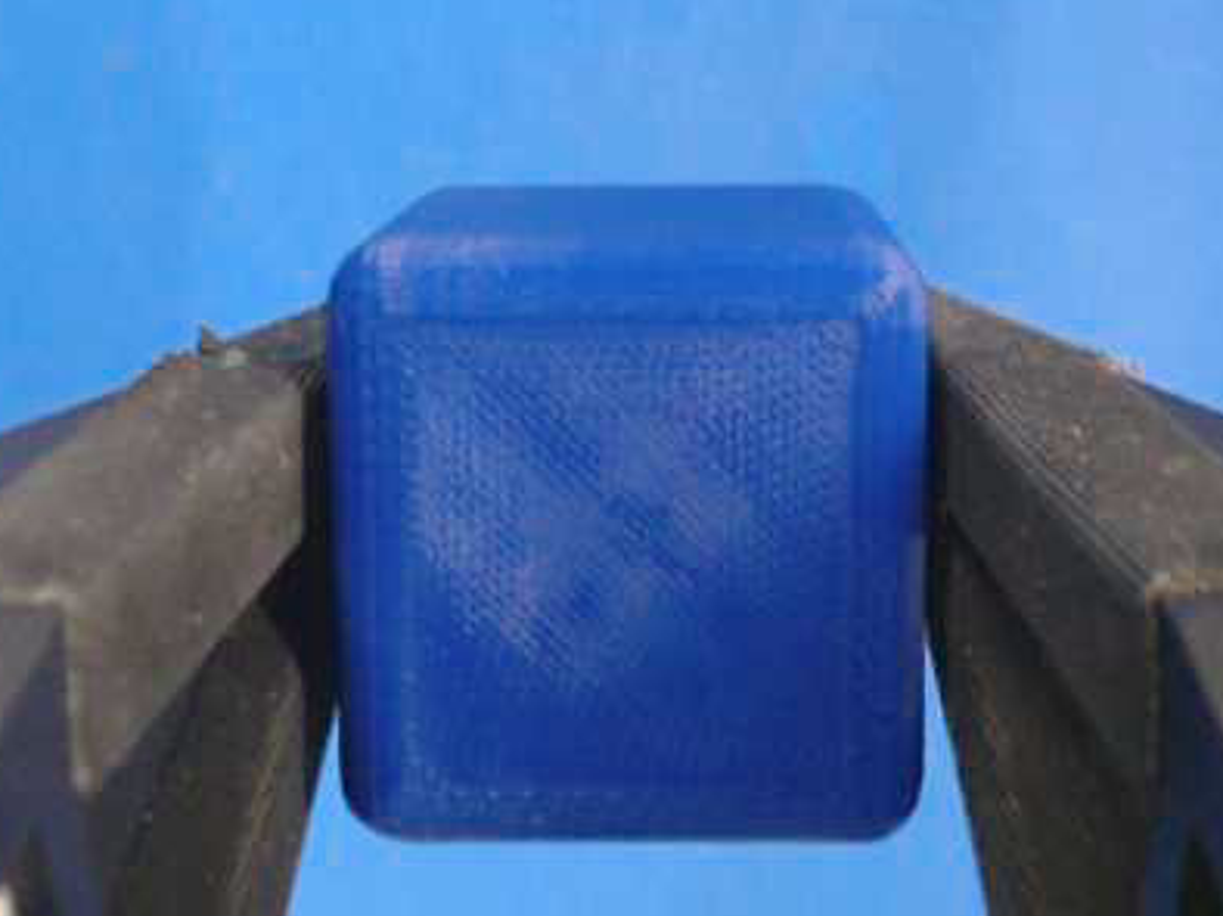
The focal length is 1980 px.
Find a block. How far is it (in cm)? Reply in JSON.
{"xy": [628, 513], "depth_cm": 12.2}
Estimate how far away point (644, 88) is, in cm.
26.3
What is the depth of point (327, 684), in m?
0.137
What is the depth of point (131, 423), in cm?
12.0
